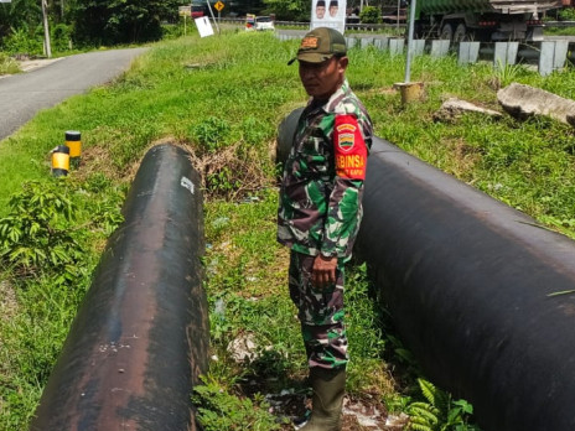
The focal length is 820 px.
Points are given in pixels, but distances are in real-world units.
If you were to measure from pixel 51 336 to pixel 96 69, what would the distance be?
25403 mm

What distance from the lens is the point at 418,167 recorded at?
525cm

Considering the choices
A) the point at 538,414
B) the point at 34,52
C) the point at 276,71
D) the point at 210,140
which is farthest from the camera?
the point at 34,52

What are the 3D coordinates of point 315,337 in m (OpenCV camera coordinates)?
(0.11, 0.52, 3.56)

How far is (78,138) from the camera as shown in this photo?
30.8 ft

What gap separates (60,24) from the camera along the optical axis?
2240 inches

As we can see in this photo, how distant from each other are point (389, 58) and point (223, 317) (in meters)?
11.7

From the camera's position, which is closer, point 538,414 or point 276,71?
point 538,414

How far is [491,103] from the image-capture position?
1041 centimetres

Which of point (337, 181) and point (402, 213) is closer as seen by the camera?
point (337, 181)

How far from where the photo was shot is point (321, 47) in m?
3.35

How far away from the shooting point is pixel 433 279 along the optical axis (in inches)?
148

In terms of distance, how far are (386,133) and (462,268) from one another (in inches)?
214

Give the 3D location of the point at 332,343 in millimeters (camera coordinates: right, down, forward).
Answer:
(186, 545, 3533)

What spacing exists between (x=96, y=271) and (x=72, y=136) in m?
5.29

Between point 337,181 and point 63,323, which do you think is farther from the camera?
point 63,323

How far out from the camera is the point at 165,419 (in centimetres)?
269

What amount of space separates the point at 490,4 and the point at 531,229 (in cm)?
1723

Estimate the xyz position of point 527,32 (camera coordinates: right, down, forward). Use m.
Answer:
(5.59, -4.32, 21.05)

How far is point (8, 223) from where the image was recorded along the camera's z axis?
564cm

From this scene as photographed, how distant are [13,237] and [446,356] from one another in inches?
130

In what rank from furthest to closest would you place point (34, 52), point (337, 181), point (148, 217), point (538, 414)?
1. point (34, 52)
2. point (148, 217)
3. point (337, 181)
4. point (538, 414)

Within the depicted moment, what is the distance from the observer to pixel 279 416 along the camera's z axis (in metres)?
3.92
